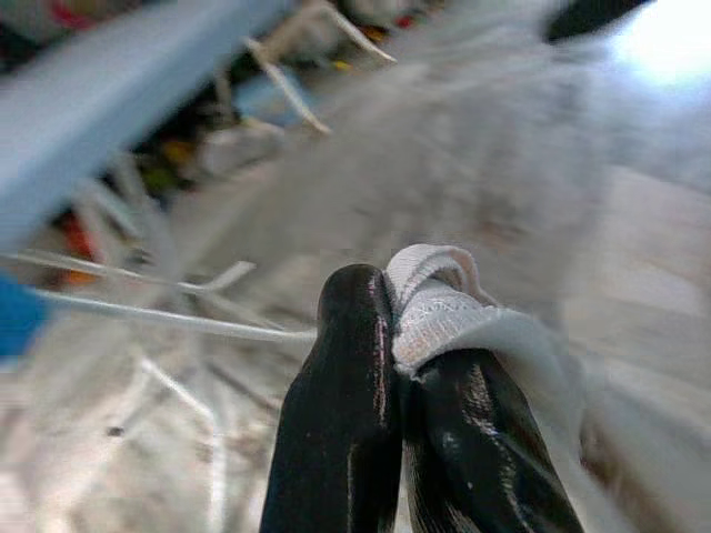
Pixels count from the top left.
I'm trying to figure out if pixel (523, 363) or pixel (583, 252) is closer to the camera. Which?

Pixel (523, 363).

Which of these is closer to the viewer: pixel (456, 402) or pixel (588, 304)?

Pixel (456, 402).

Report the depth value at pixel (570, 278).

36.1 inches.

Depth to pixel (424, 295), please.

3.0 inches.

